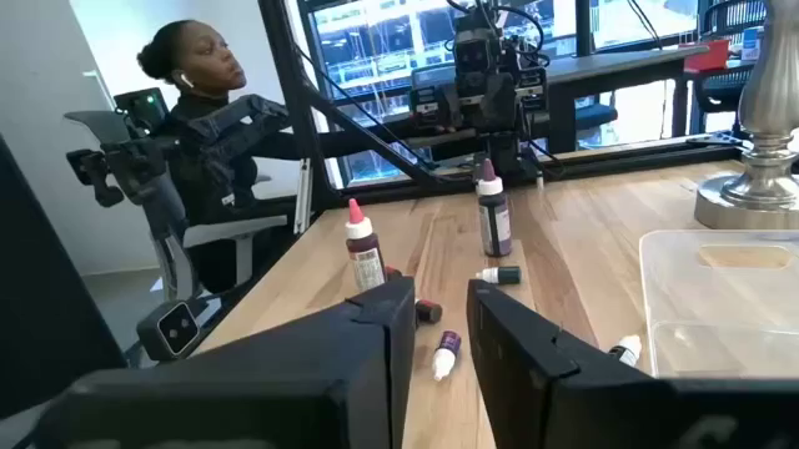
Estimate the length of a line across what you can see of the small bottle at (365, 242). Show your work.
True span ≈ 3.3 cm
Opposite edges: (347, 247), (377, 239)
Apparent span = √((377 - 347)² + (247 - 239)²) = 31 px
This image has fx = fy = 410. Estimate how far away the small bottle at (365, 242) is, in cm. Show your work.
Depth = focal length · true span / apparent span = 410 · 3.3 / 31 = 43.6 cm
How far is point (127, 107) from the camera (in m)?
0.772
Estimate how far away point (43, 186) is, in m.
2.535
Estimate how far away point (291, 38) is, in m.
0.691
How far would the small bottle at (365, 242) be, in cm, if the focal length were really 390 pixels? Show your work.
Depth = focal length · true span / apparent span = 390 · 3.3 / 31 = 41.5 cm
